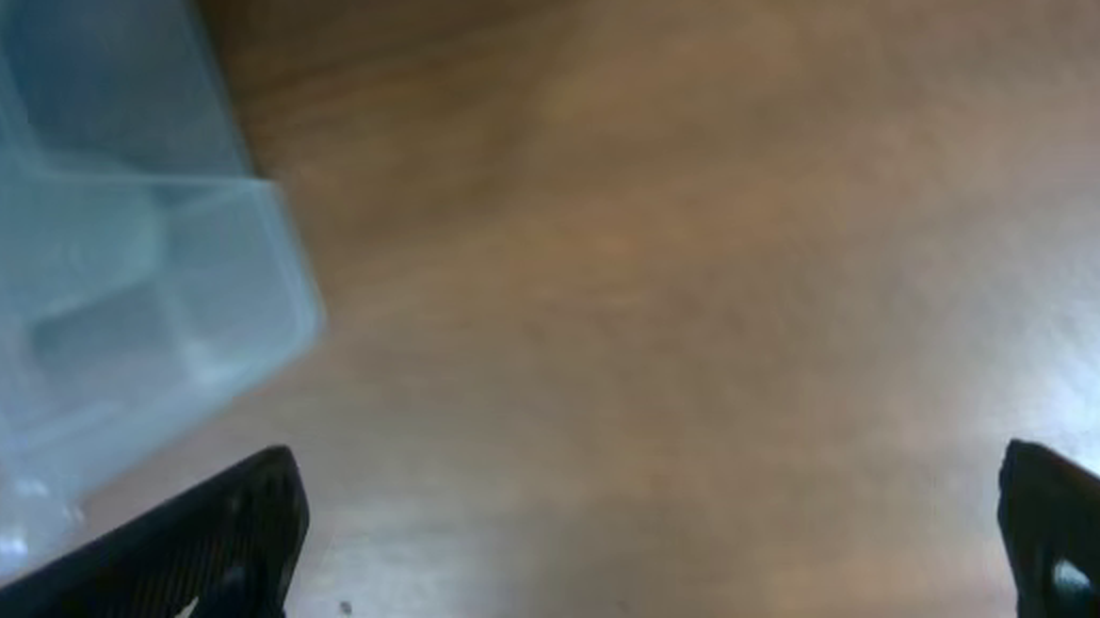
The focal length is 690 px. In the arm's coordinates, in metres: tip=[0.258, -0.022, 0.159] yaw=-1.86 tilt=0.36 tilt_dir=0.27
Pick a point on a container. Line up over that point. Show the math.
Container: pixel (141, 305)
Where the gripper would land: (725, 271)
Gap right in the image ≈ -0.264 m
Gap up in the image ≈ -0.027 m
Image right, in the arm's axes = (cos(yaw), sin(yaw)) = (cos(-1.86), sin(-1.86)) = (-0.285, -0.958)
Image up, in the arm's axes = (-sin(yaw), cos(yaw)) = (0.958, -0.285)
Move = gap right × image right + gap up × image up = -0.264 × (-0.285, -0.958) + (-0.027) × (0.958, -0.285) = (0.049, 0.261) m
New position = tip + move = (0.258, -0.022) + (0.049, 0.261) = (0.307, 0.239) m
Distance to move = √(0.049² + 0.261²) = 0.266 m
Lined up to begin with (within 0.02 m)? 0.266 ≥ 0.02, so no
